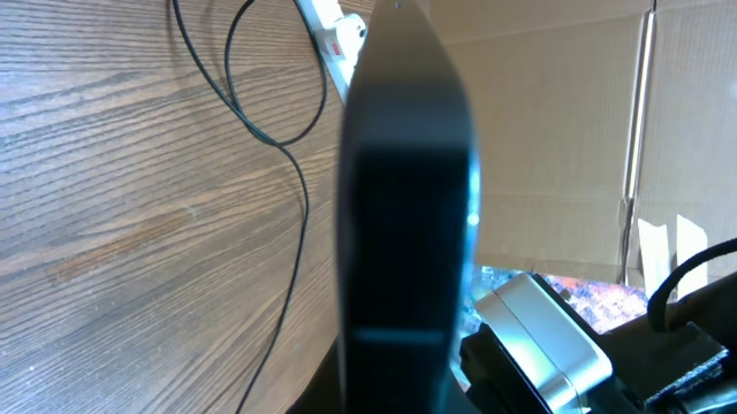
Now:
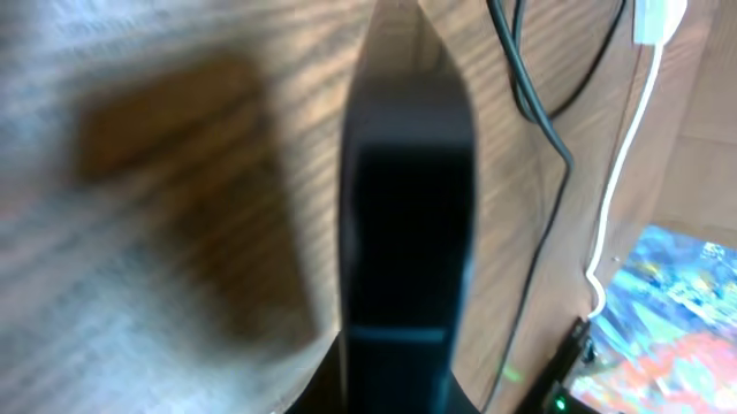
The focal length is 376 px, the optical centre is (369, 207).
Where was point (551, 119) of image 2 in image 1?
[282, 145]
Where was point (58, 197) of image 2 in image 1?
out of view
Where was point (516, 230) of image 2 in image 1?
[272, 210]
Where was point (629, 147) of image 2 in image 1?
hidden
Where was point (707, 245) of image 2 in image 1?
[483, 269]
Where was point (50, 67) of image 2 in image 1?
out of view
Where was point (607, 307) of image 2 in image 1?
hidden
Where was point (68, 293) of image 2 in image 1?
out of view
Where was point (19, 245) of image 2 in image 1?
out of view
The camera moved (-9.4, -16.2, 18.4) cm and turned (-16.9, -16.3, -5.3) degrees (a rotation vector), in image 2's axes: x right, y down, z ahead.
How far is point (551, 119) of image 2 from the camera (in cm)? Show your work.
In image 1: (282, 145)
Lens distortion: small
Corrected for the turn = (282, 145) rotated by (16.9, 16.3, 5.3) degrees = (400, 20)
Shift in x = 400 - 551 = -151 px
Pixels from centre = 400 - 369 = 31 px
Depth = (focal length · move right - pixels from centre · move ahead) / shift = (376 · (-9.4) - 31 · 18.4) / (-151) = (-3534.4 - 570.4) / (-151) = -4104.8 / (-151) = 27.2 cm
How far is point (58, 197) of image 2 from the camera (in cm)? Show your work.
In image 1: out of view, so can't triangulate
Estimated depth ≈ 8.9 cm
